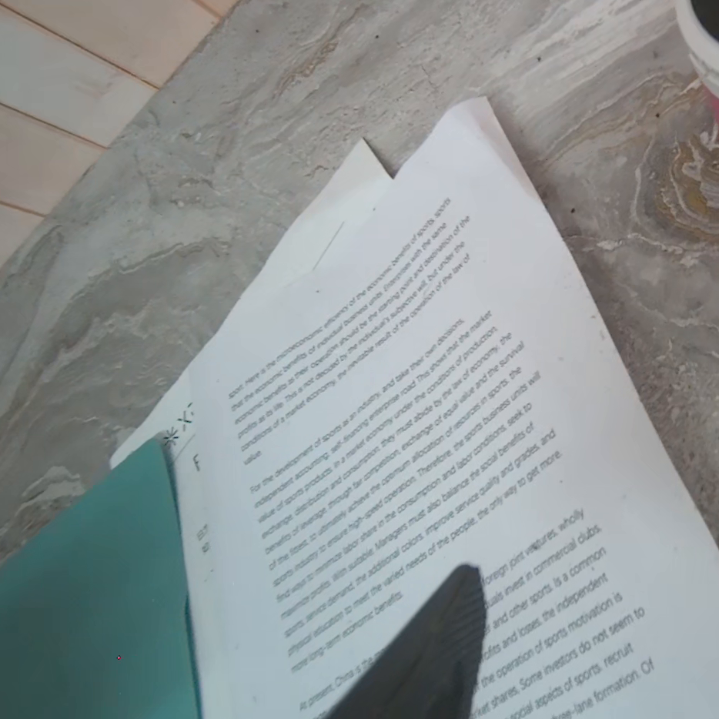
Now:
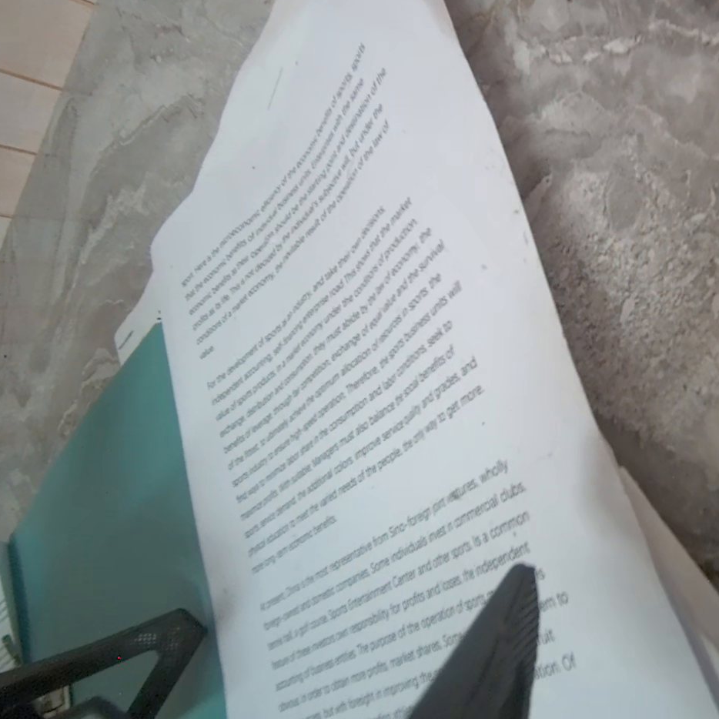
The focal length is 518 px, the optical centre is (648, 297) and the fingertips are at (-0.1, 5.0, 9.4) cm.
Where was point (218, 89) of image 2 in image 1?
[249, 236]
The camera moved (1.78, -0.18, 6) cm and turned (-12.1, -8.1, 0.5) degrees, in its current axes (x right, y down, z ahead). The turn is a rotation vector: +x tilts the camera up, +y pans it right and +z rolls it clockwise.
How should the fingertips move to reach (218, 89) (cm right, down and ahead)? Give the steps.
In image 1: (249, 236)
Lens distortion: small
With the camera's turn undone = (249, 236) rotated by (12.1, 8.1, -0.5) degrees = (339, 135)
Parallax in x = 339 - 218 = 121 px
Pixels from centre = 339 - 648 = -309 px
Depth = (focal length × move right - pixels from centre × move ahead) / parallax = (518 × 1.78 - (-309) × 6) / 121 = (922.04 - (-1854)) / 121 = 2776.04 / 121 = 22.9 cm
Right of the camera ≈ -19.0 cm
Down from the camera ≈ -8.7 cm
Offset = (right, down, depth) - fingertips = (-19.0, -8.7, 22.9) - (-0.1, 5.0, 9.4) = (-18.9, -13.7, 13.5) cm
Between the fingers? no
